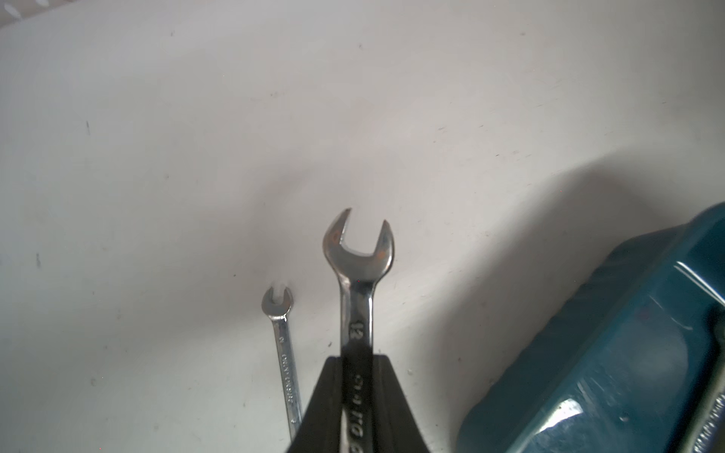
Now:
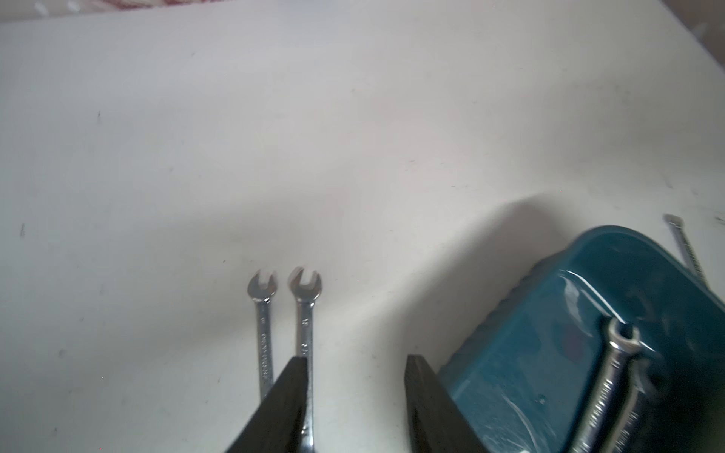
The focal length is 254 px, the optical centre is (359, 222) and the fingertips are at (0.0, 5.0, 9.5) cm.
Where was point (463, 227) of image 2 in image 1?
[511, 209]
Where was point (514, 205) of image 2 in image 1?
[577, 173]
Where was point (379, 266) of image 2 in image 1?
[408, 266]
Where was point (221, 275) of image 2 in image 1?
[234, 289]
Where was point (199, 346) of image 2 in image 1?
[220, 370]
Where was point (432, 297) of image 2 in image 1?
[477, 300]
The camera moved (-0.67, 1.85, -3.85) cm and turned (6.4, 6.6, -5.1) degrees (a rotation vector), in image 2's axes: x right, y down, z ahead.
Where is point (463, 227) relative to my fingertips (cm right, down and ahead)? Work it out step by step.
Match in image 1: (511, 209)
Lens distortion: small
With the camera's turn undone = (511, 209) rotated by (-6.4, -6.6, 5.1) degrees = (473, 249)
Shift in y = 249 − 227 = 22 px
Pixels from centre = 249 − 222 = 27 px
Depth = (focal length × move down − pixels from centre × move ahead) / shift = (254 × 1.85 − 27 × (-3.85)) / 22 = (469.9 − (-103.95)) / 22 = 573.85 / 22 = 26.1 cm
Right of the camera = (x − centre x) × depth / focal length = (463 − 359) × 26.1 / 254 = 10.7 cm
Down from the camera = (y − centre y) × depth / focal length = (227 − 222) × 26.1 / 254 = 0.5 cm
From the fingertips = (right, down, depth) − fingertips = (10.7, 0.5, 26.1) − (0.0, 5.0, 9.5) = (10.7, -4.5, 16.6) cm
Between the fingers? no
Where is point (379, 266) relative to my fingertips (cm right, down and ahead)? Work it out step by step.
Match in image 1: (408, 266)
Lens distortion: small
With the camera's turn undone = (408, 266) rotated by (-6.4, -6.6, 5.1) degrees = (374, 298)
Shift in y = 298 − 266 = 32 px
Pixels from centre = 298 − 222 = 76 px
Depth = (focal length × move down − pixels from centre × move ahead) / shift = (254 × 1.85 − 76 × (-3.85)) / 32 = (469.9 − (-292.6)) / 32 = 762.5 / 32 = 23.8 cm
Right of the camera ≈ 1.9 cm
Down from the camera ≈ 3.8 cm
From the fingertips = (right, down, depth) − fingertips = (1.9, 3.8, 23.8) − (0.0, 5.0, 9.5) = (1.9, -1.2, 14.3) cm
Between the fingers? no
